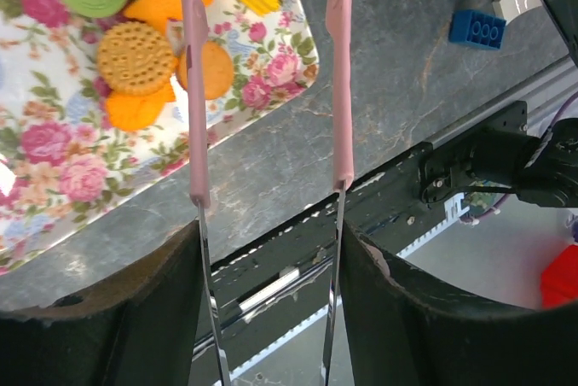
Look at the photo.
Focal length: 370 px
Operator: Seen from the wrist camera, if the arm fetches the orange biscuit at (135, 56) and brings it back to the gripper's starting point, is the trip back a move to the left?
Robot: no
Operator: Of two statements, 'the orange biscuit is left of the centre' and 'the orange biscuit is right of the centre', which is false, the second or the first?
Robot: the second
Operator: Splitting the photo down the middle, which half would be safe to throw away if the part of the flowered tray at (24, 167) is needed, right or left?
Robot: right
